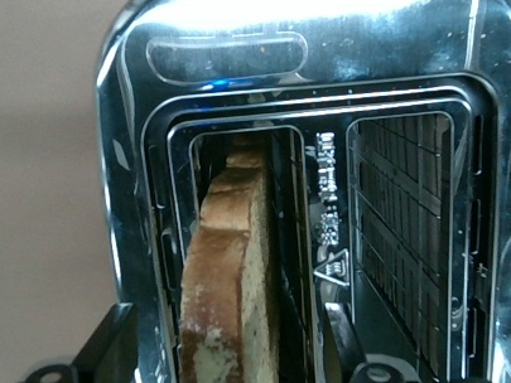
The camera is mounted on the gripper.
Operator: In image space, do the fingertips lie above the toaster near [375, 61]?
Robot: no
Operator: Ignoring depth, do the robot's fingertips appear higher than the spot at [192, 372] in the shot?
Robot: yes
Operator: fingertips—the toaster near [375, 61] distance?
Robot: 100 millimetres
